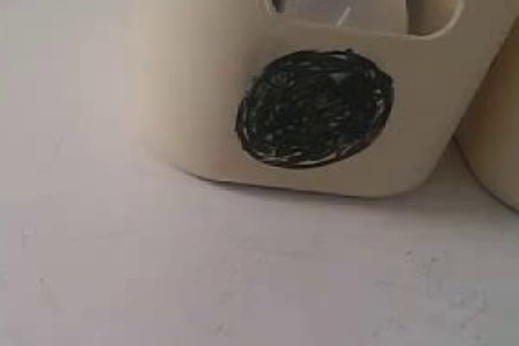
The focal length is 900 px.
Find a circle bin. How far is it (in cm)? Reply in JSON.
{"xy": [265, 96], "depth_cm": 38.1}
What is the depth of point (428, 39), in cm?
36.5
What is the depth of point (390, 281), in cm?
39.0
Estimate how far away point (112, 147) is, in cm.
43.6
